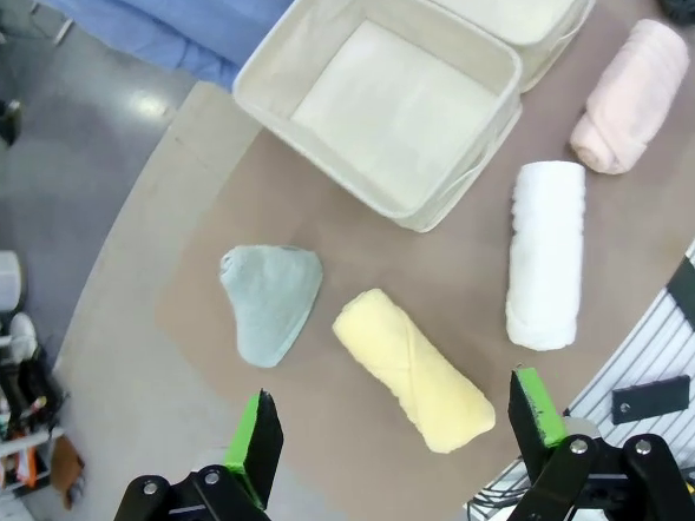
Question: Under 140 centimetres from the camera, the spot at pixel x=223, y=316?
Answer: Yes

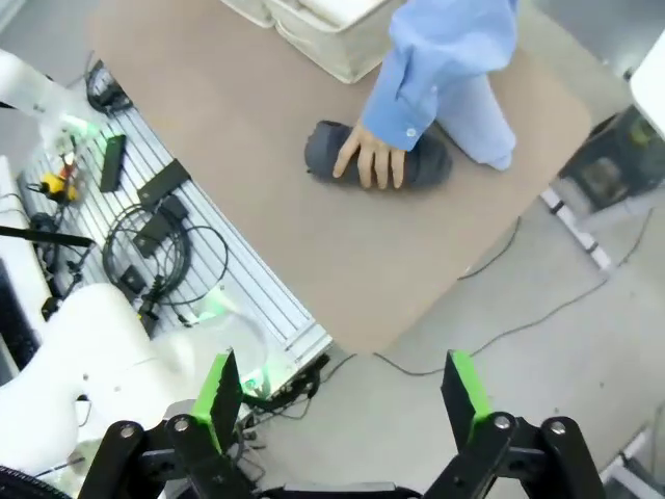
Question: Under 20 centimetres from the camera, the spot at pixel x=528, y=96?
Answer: No

